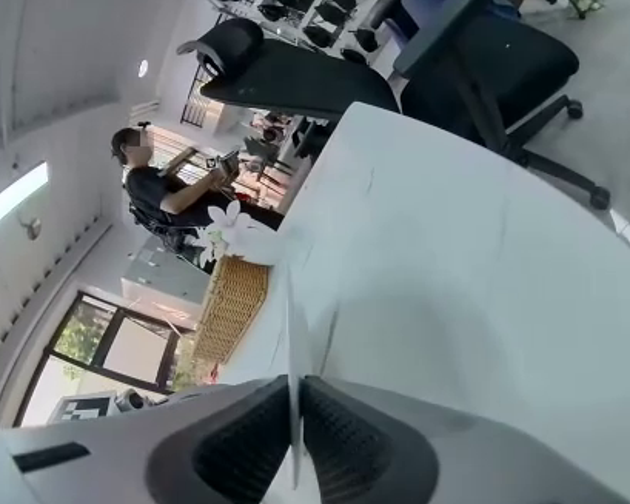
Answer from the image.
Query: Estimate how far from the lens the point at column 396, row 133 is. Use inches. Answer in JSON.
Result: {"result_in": 8.3}
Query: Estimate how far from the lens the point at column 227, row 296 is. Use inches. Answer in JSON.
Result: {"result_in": 15.7}
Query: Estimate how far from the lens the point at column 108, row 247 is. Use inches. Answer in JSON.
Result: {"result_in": 108.1}
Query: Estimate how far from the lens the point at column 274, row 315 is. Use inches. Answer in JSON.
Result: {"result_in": 13.2}
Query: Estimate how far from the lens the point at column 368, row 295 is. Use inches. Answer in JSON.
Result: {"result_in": 6.6}
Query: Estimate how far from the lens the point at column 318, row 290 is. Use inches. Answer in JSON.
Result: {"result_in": 9.5}
